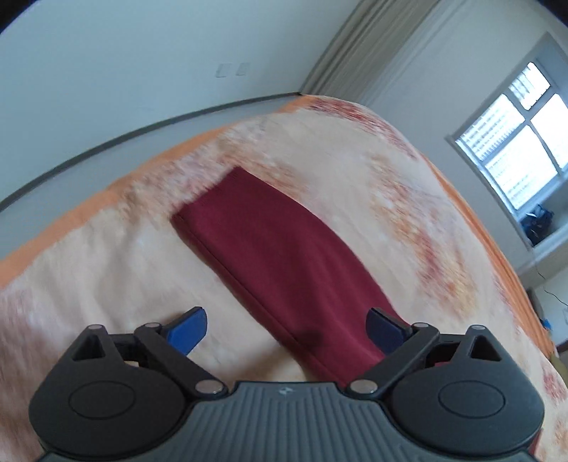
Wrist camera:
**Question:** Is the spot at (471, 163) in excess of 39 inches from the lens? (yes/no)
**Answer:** Yes.

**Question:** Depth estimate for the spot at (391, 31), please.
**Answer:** 1.474 meters.

